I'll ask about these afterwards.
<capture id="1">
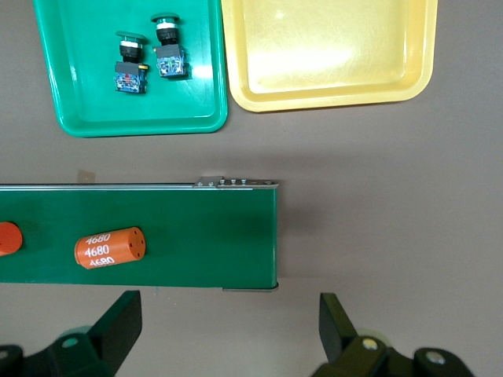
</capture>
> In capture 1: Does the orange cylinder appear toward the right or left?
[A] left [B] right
A
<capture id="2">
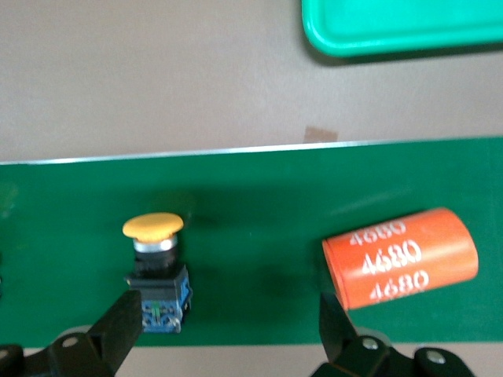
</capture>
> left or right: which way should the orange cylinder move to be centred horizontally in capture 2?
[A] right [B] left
B
